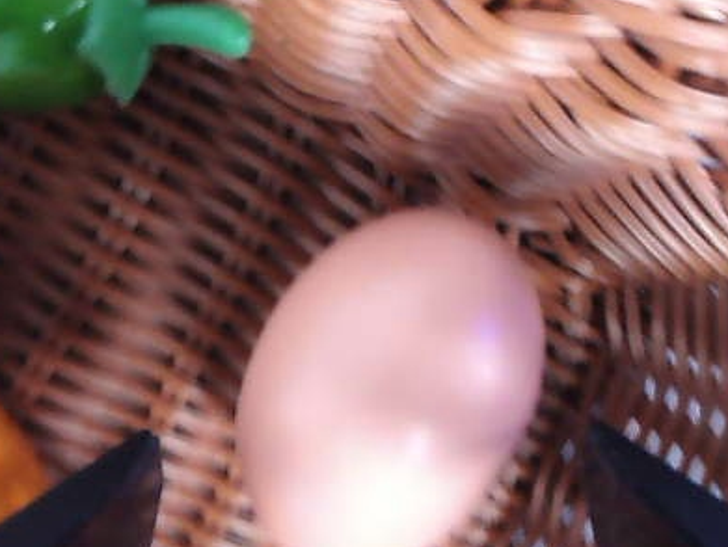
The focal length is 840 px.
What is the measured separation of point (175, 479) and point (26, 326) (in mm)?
40

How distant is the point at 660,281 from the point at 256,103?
0.258 ft

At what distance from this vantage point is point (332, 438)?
4.88 inches

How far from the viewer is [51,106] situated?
127 mm

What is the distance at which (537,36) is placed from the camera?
0.353ft

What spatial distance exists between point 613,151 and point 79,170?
0.09 m

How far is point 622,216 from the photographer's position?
0.14 metres

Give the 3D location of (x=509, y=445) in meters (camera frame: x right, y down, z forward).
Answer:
(0.022, 0.026, 0.129)

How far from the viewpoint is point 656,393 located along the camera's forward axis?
0.15 meters

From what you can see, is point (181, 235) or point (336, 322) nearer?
point (336, 322)

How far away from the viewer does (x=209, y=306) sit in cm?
15.9

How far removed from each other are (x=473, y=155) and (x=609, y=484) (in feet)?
0.19

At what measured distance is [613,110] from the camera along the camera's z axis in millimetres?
115

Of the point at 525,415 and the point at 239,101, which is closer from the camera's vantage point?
the point at 525,415

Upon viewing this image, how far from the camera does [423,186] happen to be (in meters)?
0.15

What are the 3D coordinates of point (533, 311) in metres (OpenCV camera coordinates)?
(0.026, 0.006, 0.129)

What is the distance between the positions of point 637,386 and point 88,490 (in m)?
0.10

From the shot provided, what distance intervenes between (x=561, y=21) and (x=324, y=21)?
0.118ft

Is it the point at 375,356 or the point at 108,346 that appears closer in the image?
the point at 375,356

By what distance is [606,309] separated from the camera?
6.31 inches

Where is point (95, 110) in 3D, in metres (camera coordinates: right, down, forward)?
(-0.048, -0.029, 0.152)
